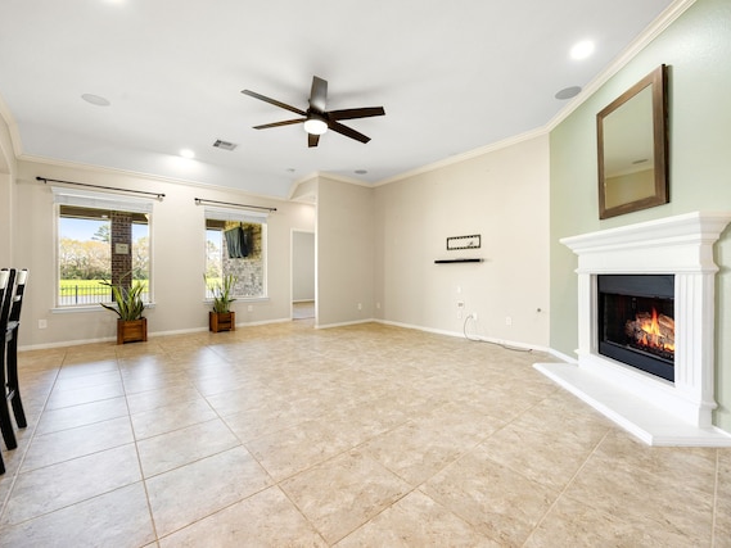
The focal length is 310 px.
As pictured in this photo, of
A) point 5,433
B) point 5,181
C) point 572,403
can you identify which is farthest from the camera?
point 5,181

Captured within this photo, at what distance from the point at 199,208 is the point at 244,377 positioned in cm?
381

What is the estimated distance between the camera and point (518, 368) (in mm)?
3327

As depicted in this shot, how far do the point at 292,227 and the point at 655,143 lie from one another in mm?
6020

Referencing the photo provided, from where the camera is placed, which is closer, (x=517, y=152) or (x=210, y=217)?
(x=517, y=152)

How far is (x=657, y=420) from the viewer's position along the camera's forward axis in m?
2.01

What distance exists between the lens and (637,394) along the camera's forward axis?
2.38 meters

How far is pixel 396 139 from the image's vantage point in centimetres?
440

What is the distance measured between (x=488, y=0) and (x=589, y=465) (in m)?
3.06

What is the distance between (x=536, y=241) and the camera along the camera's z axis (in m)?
4.04

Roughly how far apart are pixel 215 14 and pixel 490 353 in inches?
171

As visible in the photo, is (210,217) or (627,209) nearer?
(627,209)

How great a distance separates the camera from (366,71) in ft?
9.52

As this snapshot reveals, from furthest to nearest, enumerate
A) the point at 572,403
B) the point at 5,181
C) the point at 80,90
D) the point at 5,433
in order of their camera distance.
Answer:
1. the point at 5,181
2. the point at 80,90
3. the point at 572,403
4. the point at 5,433

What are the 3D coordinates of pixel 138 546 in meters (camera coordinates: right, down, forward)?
(-0.89, 1.07, 1.26)

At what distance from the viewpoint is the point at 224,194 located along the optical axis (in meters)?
6.01

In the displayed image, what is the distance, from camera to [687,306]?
1.98 meters

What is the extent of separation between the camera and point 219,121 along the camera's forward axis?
3.96m

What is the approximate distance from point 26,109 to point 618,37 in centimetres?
607

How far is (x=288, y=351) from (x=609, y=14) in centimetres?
465

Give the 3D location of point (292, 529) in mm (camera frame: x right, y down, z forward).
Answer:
(-302, 1074, 1313)

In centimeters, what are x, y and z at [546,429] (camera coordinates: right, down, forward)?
(126, 107, 206)

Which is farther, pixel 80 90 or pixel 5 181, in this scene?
pixel 5 181
